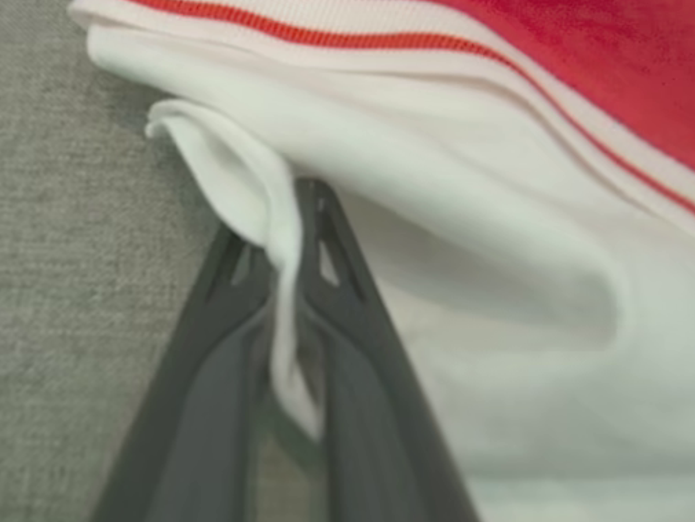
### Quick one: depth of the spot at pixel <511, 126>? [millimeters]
It's about 119 mm away.

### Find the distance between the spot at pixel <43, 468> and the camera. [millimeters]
Close to 91 mm.

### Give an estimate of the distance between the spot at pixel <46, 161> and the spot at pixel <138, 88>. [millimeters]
About 22 mm.

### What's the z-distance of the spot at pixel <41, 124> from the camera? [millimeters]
Estimated at 113 mm.

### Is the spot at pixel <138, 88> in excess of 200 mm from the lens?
No

